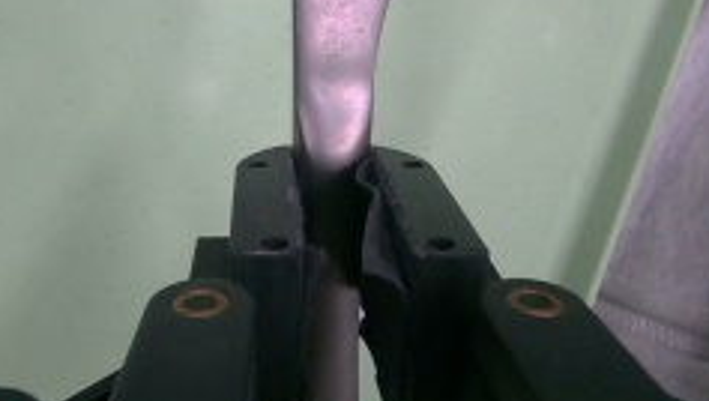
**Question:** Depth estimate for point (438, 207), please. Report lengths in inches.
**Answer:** Around 3.6 inches.

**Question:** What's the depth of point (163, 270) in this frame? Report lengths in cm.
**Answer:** Approximately 15.7 centimeters.

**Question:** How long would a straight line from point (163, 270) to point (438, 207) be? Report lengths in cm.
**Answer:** Roughly 8.9 centimeters.

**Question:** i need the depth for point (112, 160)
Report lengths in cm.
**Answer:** Around 15.6 centimeters.

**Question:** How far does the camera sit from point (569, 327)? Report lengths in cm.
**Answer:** 7.3 centimeters from the camera.

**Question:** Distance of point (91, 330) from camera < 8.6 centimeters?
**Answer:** nope

